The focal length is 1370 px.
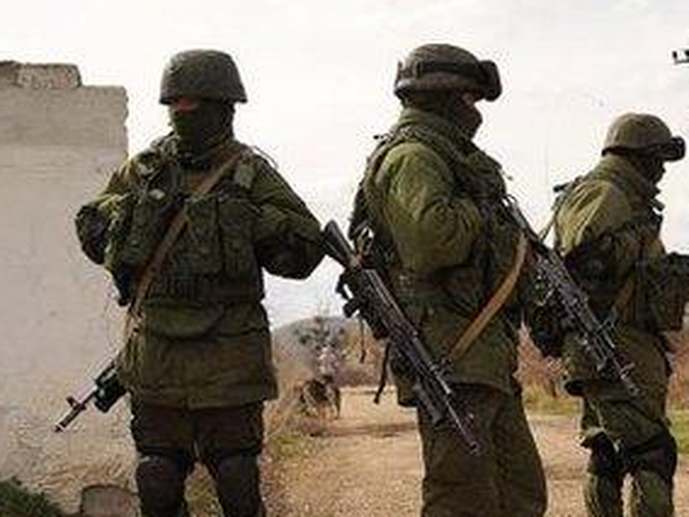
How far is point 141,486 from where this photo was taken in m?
4.60

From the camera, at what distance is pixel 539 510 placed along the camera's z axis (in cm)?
457

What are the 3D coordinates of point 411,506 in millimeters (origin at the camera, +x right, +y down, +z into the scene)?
(401, 1498, 8275)

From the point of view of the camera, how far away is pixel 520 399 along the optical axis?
15.2ft

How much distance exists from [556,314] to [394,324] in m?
0.93

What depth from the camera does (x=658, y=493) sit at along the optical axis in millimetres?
4915

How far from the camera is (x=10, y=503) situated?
21.5 ft

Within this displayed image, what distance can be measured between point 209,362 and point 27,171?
8.77 feet

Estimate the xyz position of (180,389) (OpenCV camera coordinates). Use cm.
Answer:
(-52, 42, 449)

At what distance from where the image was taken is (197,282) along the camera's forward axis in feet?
14.7

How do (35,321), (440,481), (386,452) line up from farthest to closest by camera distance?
(386,452)
(35,321)
(440,481)

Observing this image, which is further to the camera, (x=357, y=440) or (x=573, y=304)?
(x=357, y=440)

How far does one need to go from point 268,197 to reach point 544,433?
9361 millimetres

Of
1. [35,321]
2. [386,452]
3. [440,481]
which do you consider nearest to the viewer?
[440,481]

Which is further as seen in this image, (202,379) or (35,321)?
(35,321)

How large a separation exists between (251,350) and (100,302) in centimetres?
236

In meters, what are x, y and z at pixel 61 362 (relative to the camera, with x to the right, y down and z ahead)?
(-1.34, 0.50, 6.75)

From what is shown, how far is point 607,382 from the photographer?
16.5ft

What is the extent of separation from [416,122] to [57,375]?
2946 millimetres

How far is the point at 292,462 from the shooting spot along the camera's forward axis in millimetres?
11565

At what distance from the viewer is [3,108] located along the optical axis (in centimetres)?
686

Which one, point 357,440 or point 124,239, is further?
point 357,440

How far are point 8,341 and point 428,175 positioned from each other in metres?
3.23
